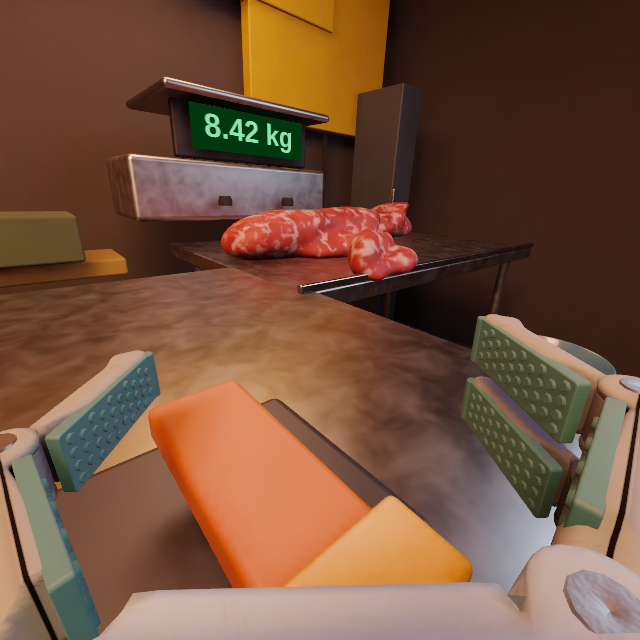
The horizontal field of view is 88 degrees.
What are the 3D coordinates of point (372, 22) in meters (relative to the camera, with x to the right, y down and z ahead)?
(0.333, -1.888, 2.099)

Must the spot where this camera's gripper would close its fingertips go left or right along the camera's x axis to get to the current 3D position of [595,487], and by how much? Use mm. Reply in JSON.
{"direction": "right", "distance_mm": 44}

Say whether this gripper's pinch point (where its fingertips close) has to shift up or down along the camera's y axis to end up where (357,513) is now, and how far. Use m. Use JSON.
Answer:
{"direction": "down", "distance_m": 0.044}

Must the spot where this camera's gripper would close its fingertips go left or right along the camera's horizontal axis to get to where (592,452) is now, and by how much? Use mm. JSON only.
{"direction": "right", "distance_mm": 49}

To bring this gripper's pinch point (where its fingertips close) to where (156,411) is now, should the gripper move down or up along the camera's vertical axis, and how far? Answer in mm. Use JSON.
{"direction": "down", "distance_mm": 21}

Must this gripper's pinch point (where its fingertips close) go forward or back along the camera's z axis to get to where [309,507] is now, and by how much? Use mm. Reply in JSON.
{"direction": "back", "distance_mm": 20}

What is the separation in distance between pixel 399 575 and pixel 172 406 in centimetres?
11.3

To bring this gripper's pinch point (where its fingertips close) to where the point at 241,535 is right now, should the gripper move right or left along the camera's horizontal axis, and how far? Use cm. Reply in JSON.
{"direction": "left", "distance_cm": 2.1}

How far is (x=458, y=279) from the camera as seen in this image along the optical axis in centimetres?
255.1

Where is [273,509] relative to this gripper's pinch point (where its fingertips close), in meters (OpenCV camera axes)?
(-0.013, 0.042, -0.022)

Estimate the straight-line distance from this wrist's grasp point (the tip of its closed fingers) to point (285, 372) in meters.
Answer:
0.29

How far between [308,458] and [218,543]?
0.04 metres

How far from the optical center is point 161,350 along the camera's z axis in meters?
0.46

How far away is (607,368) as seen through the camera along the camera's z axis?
36.2 centimetres

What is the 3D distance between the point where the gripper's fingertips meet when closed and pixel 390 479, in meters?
0.19

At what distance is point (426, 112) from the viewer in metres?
2.47

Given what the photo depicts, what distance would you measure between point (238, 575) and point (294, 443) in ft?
0.16

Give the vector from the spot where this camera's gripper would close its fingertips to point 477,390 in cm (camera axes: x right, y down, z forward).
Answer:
(6.1, 0.7, -0.6)

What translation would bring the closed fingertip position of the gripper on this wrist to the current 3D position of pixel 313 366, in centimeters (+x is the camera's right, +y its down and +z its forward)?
(-0.6, 4.2, 30.6)

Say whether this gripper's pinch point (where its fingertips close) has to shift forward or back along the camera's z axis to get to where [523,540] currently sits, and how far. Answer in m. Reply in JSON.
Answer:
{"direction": "forward", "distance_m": 0.094}
